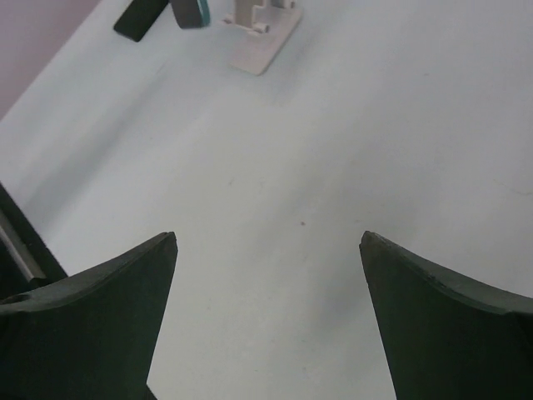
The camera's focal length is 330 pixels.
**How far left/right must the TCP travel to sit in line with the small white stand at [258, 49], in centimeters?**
Left: 1.5 cm

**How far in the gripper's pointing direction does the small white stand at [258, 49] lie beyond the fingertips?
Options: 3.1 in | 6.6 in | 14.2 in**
14.2 in

